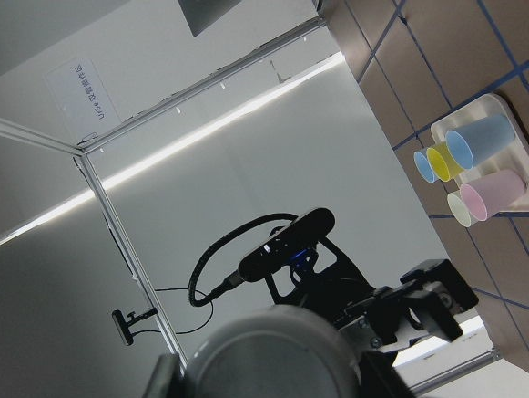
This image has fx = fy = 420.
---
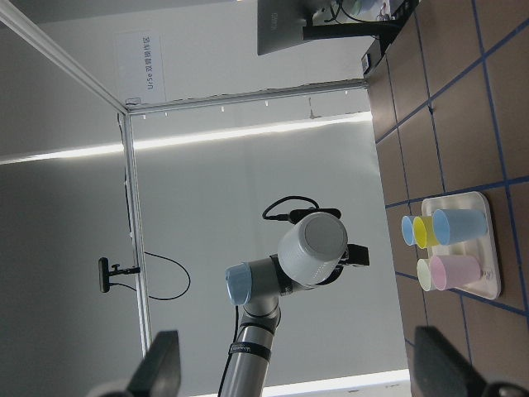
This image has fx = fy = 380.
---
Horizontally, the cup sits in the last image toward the right.
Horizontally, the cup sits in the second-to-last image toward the right.
